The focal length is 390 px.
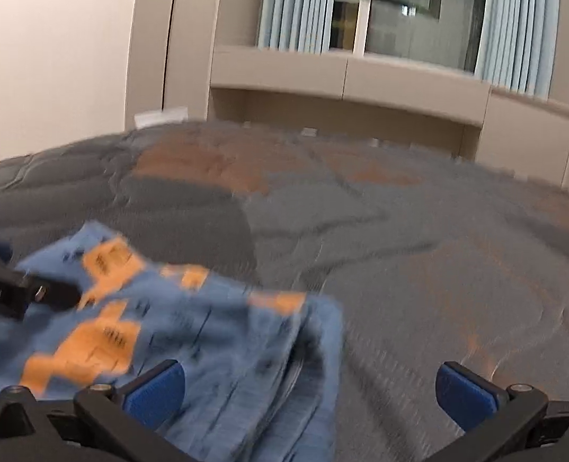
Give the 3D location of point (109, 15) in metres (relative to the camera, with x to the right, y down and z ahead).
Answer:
(-0.963, -1.188, 1.752)

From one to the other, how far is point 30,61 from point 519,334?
1978mm

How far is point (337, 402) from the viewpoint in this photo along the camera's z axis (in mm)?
193

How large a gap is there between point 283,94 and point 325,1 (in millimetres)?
662

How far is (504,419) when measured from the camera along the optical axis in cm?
6.5

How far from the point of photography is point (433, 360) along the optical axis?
24.2 cm

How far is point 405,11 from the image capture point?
2.21 meters

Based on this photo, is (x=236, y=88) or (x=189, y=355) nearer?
(x=189, y=355)

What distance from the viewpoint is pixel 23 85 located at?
55.51 inches

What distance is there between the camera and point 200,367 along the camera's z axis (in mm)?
185

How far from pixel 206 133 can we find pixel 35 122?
1.05m

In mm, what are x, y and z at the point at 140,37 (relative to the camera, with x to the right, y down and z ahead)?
(-835, -1121, 1958)

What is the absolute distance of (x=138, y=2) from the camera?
1.89 m

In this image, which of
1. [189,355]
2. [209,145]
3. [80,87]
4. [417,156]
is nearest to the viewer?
[189,355]

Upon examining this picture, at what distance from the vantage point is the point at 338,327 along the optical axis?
0.23m

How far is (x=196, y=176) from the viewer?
25.36 inches

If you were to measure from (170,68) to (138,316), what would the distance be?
82.11 inches

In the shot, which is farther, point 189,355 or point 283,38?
point 283,38

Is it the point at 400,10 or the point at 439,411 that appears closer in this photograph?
the point at 439,411

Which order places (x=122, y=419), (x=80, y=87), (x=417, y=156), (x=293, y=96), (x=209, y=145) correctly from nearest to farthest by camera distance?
1. (x=122, y=419)
2. (x=209, y=145)
3. (x=417, y=156)
4. (x=80, y=87)
5. (x=293, y=96)

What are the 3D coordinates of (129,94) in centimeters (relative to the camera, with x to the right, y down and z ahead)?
(-91.4, -81.3, 208.9)

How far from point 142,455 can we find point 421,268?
0.36 metres

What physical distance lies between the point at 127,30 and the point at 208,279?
7.271 ft
